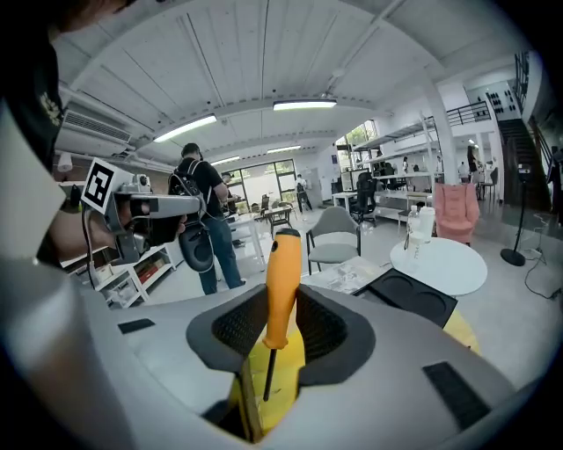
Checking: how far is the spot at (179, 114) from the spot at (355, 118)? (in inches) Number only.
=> 171
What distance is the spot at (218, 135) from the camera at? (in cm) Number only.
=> 299
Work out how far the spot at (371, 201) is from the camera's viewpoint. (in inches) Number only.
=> 96
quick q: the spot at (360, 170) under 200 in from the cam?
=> yes
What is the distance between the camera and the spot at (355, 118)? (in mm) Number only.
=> 3032
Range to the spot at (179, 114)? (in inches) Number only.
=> 66
